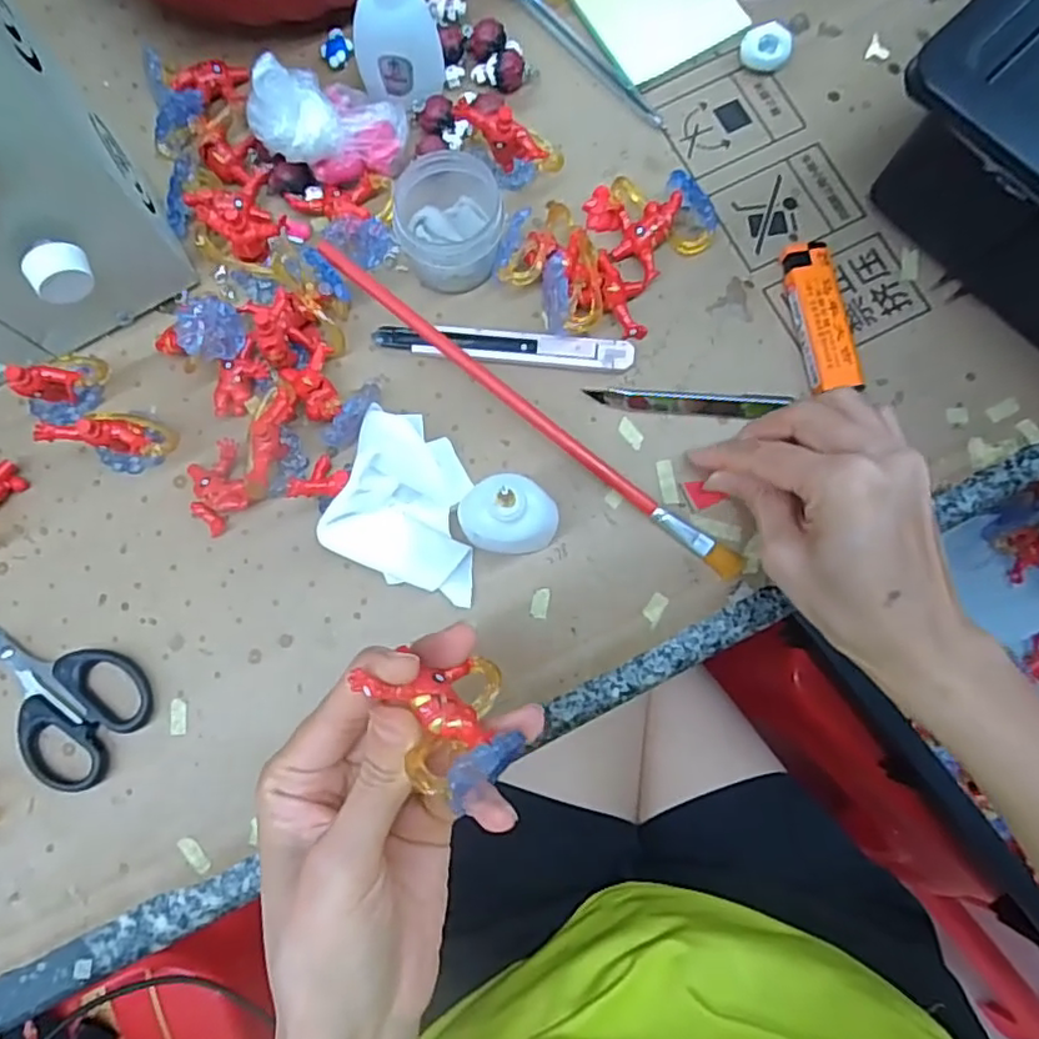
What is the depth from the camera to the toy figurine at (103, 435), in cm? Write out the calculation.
Edge pixels: (39, 421), (157, 465)
Physical span across the line of sight ≈ 6.2 cm
Span in the image = √((157 - 39)² + (465 - 421)²) = 126 px
Focal length ≈ 700 px
Distance from the camera = focal length × physical span / span in the image = 700 × 6.2 / 126 = 34.4 cm
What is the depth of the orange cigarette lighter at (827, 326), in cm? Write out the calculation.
Edge pixels: (798, 243), (840, 388)
Physical span across the line of sight ≈ 7.6 cm
Span in the image = √((840 - 798)² + (388 - 243)²) = 151 px
Distance from the camera = focal length × physical span / span in the image = 700 × 7.6 / 151 = 35.2 cm
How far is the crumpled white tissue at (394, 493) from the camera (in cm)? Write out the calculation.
Edge pixels: (317, 523), (473, 591)
Physical span across the line of sight ≈ 8.1 cm
Span in the image = √((473 - 317)² + (591 - 523)²) = 170 px
Distance from the camera = focal length × physical span / span in the image = 700 × 8.1 / 170 = 33.4 cm
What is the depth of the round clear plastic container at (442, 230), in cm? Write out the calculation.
Edge pixels: (446, 149), (446, 293)
Physical span across the line of sight ≈ 7.3 cm
Span in the image = 293 - 149 = 144 px
Distance from the camera = focal length × physical span / span in the image = 700 × 7.3 / 144 = 35.5 cm
